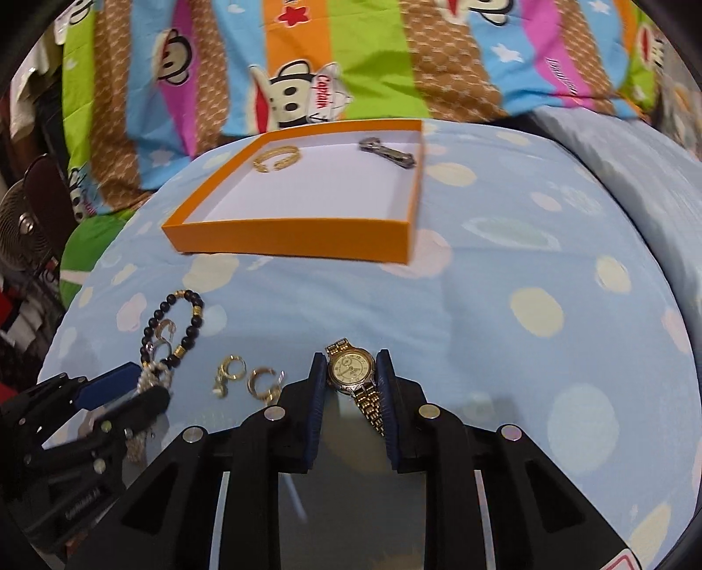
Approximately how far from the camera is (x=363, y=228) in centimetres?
14.8

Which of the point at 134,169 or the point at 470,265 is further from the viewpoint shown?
the point at 134,169

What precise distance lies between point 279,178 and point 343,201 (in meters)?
0.10

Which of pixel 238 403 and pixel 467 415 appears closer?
pixel 467 415

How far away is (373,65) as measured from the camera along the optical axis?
370 millimetres

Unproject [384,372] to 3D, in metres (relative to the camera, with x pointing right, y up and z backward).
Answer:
(0.012, -0.030, -0.102)

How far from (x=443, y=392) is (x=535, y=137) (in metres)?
0.40

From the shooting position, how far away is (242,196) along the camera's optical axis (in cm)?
25.7

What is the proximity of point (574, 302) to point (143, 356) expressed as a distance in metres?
0.29

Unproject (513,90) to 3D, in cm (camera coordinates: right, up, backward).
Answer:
(27.0, 34.4, -30.0)

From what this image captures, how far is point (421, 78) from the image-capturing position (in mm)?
371

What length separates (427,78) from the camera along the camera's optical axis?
36.6 centimetres

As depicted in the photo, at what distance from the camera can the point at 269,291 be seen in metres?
0.17

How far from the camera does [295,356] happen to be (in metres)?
0.14

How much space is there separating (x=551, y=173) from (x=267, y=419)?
0.33 meters

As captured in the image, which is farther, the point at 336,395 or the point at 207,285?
the point at 207,285

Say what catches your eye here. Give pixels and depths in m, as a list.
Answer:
- gold wristwatch [351, 371]: 0.118 m

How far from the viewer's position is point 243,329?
0.15m
